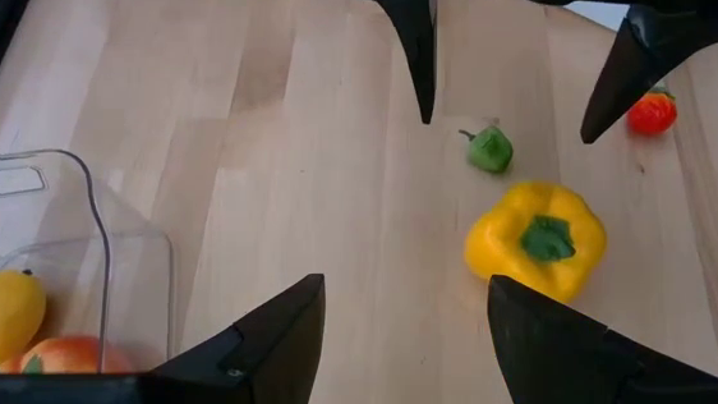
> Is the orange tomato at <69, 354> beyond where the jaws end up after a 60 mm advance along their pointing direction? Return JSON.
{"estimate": true}
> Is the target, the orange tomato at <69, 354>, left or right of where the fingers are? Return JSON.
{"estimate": "left"}
